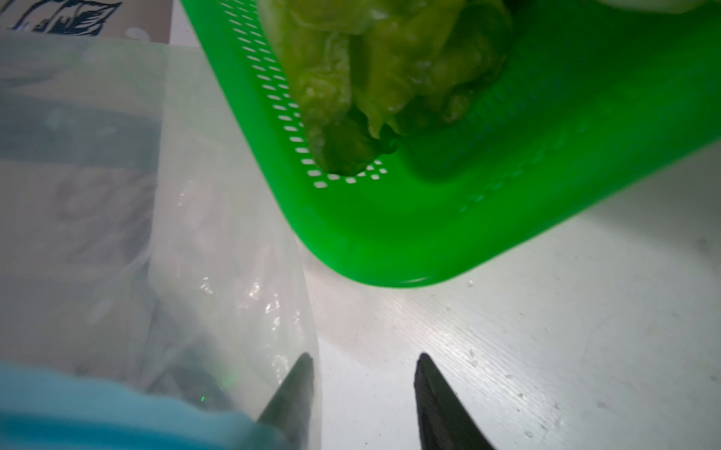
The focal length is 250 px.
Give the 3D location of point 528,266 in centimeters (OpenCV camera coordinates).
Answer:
(10.5, 2.6, 16.0)

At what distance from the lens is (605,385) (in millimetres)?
146

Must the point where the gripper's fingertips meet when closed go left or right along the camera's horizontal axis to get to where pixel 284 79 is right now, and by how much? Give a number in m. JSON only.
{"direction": "left", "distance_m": 0.050}

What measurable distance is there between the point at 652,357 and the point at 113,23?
64.4 centimetres

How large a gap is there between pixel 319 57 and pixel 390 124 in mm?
46

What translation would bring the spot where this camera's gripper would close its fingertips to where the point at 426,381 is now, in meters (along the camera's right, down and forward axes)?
(0.020, -0.003, -0.014)

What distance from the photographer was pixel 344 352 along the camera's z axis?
0.803ft

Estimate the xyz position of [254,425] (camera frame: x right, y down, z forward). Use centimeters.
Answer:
(-2.8, 4.9, 6.6)

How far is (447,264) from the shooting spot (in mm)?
91

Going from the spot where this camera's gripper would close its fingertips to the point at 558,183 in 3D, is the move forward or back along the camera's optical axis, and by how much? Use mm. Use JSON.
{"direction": "back", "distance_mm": 21}

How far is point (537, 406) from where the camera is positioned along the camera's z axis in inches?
6.49

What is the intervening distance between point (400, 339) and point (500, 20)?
20.6 cm

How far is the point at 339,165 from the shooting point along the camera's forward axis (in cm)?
13.5

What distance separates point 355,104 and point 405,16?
4.3 cm

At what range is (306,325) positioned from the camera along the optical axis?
271 millimetres

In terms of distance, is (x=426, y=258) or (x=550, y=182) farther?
(x=426, y=258)

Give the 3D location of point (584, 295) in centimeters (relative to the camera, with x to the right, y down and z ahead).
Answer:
(13.0, 4.0, 14.7)

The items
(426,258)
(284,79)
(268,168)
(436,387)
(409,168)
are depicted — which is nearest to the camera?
(436,387)

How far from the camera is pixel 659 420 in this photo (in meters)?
0.136

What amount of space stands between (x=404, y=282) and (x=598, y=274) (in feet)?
0.410

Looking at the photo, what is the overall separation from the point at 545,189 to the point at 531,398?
15.8cm

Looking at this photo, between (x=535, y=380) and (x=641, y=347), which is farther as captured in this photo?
(x=535, y=380)

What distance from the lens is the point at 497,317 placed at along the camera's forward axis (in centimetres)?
17.2

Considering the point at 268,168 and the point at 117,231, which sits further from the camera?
the point at 117,231

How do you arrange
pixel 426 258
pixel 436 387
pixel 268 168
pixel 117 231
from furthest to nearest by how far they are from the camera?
pixel 117 231 > pixel 268 168 > pixel 426 258 > pixel 436 387

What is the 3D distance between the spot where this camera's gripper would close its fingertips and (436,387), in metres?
0.030

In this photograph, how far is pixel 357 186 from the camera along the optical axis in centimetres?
15.3
